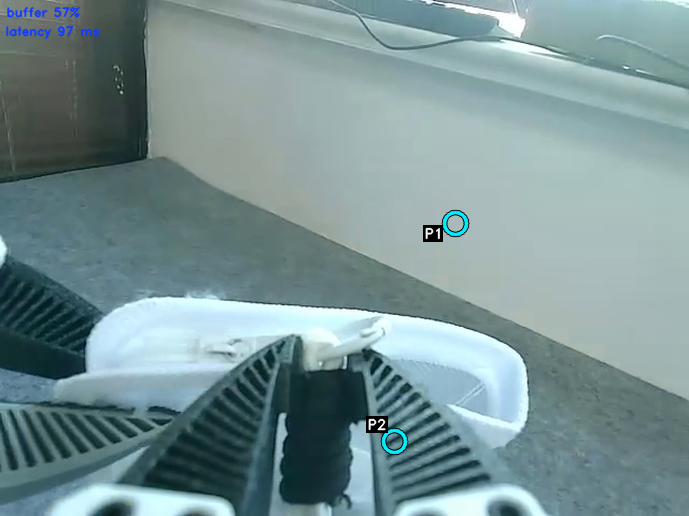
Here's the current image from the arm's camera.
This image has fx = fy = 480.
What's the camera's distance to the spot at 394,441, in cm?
Approx. 8.9 cm
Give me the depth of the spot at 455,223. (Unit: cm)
Approx. 53.0 cm
